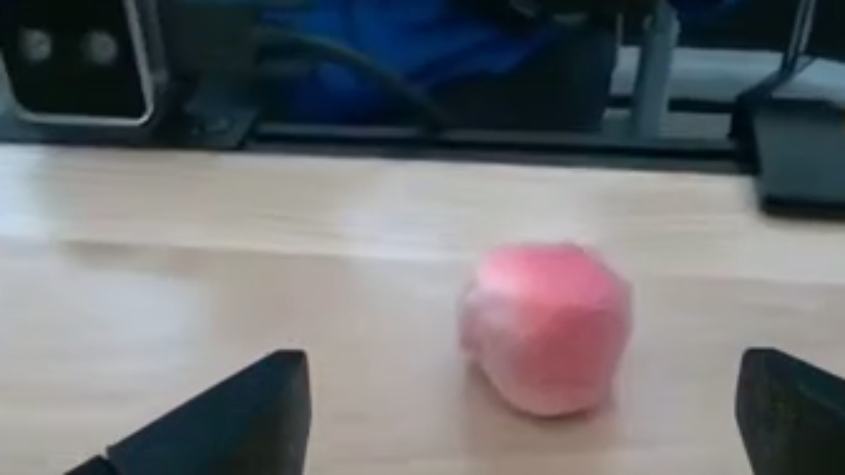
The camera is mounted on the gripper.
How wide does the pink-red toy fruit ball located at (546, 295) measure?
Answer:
It measures about 1.1 inches.
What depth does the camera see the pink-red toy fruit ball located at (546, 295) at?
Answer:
It's about 5.3 inches away.
